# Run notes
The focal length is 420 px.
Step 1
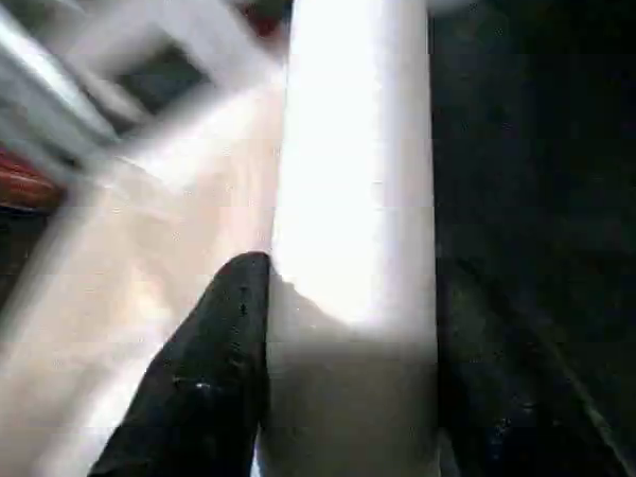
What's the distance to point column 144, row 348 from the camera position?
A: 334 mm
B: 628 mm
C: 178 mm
A
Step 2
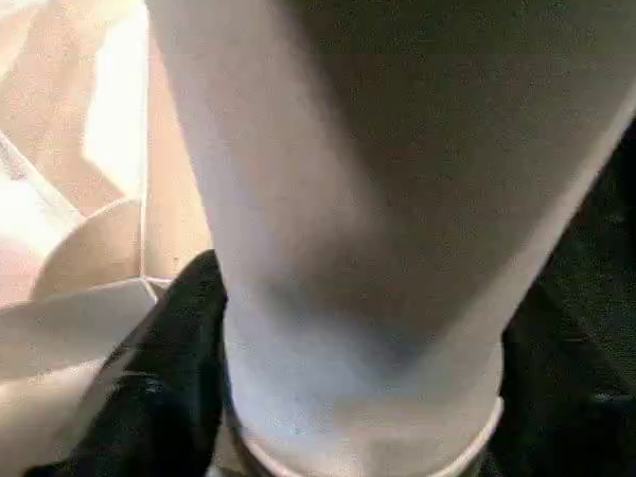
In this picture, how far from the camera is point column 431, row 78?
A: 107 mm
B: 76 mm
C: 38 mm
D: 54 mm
C
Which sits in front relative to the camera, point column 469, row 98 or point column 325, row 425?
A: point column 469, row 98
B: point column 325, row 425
A
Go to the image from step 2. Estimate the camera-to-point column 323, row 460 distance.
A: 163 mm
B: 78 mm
B
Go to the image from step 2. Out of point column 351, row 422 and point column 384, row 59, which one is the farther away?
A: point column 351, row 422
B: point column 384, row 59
A
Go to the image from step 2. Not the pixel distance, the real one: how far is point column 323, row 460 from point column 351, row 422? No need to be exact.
13 mm
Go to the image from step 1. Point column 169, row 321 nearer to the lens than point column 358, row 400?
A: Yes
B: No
B
